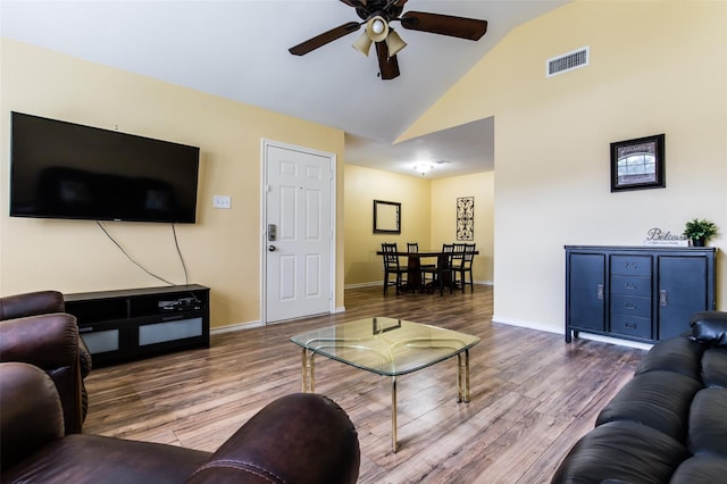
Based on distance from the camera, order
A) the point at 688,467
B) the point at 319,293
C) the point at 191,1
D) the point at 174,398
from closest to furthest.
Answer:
the point at 688,467 → the point at 174,398 → the point at 191,1 → the point at 319,293

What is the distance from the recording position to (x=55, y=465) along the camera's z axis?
750 millimetres

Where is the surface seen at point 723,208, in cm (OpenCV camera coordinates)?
(285, -27, 271)

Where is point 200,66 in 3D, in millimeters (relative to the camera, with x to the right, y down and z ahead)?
(-1543, -1662, 3240)

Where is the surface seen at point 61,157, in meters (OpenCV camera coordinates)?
(-2.33, -0.65, 2.64)

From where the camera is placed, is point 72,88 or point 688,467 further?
point 72,88

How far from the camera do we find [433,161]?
21.8ft

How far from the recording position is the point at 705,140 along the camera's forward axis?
278 centimetres

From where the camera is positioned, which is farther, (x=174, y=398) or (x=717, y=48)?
(x=717, y=48)

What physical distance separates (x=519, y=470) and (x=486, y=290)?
18.2 feet

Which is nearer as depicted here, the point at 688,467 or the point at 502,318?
the point at 688,467

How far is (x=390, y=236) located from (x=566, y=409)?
237 inches

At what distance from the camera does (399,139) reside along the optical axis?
5258mm

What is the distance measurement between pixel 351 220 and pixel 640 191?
4.84 m

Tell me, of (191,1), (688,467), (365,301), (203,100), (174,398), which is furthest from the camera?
(365,301)

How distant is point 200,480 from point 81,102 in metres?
3.56

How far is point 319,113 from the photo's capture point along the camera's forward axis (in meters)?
4.26

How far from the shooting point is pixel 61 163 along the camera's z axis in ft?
8.70

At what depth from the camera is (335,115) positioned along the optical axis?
14.3 ft

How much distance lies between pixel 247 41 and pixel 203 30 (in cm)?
36

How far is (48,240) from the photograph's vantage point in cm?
274

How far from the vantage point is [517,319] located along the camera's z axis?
3.93 m

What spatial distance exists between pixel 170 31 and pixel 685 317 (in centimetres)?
472
